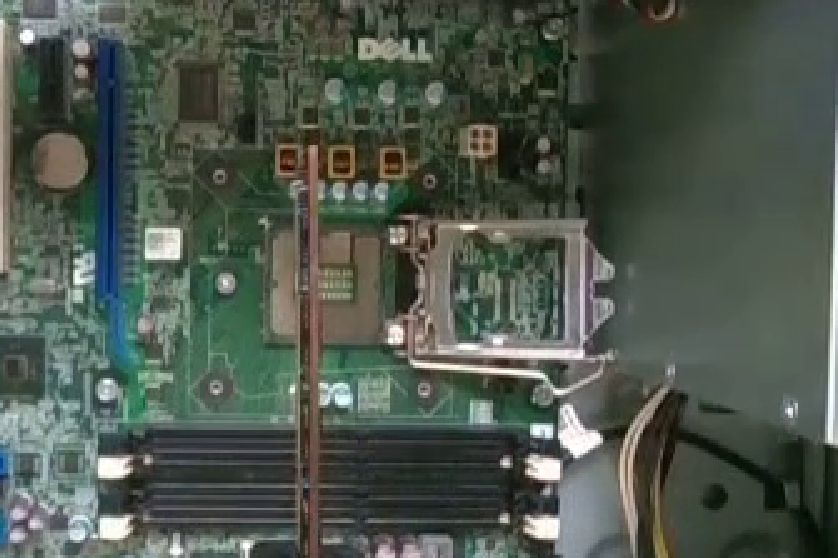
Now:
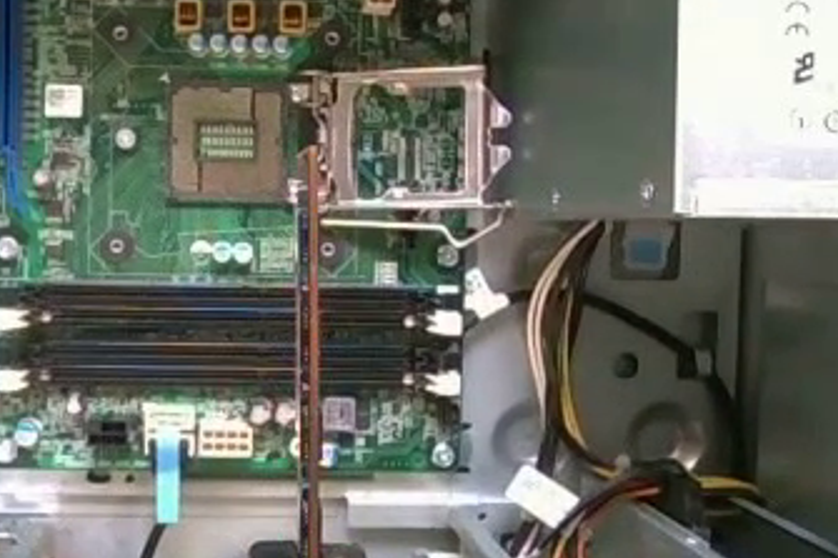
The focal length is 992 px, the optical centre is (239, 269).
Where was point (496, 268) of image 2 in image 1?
[588, 404]
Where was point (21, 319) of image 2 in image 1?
[124, 466]
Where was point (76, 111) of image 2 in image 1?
[175, 254]
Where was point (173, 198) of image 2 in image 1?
[272, 341]
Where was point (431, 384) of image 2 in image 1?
[530, 527]
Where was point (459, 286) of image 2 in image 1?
[553, 425]
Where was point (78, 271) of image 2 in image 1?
[177, 412]
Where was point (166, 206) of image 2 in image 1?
[265, 348]
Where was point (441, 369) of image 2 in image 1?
[540, 513]
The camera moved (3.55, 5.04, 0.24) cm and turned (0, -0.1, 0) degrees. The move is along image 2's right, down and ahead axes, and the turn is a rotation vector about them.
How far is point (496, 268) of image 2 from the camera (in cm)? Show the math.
Match in image 1: (588, 404)
Lens distortion: small
Without the rotation = (588, 404) rotated by (0, 0.1, 0) degrees = (590, 404)
Shift in y = 404 - 268 = 136 px
Pixels from centre = 404 - 269 = 135 px
Depth = (focal length × move down - pixels from centre × move ahead) / shift = (992 × 5.04 - 135 × 0.24) / 136 = (4999.68 - 32.4) / 136 = 4967.28 / 136 = 36.5 cm
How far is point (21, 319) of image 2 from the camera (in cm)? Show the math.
Match in image 1: (124, 466)
Lens distortion: small
Without the rotation = (124, 466) rotated by (0, 0.1, 0) degrees = (126, 466)
Shift in y = 466 - 319 = 147 px
Pixels from centre = 466 - 269 = 197 px
Depth = (focal length × move down - pixels from centre × move ahead) / shift = (992 × 5.04 - 197 × 0.24) / 147 = (4999.68 - 47.28) / 147 = 4952.4 / 147 = 33.7 cm
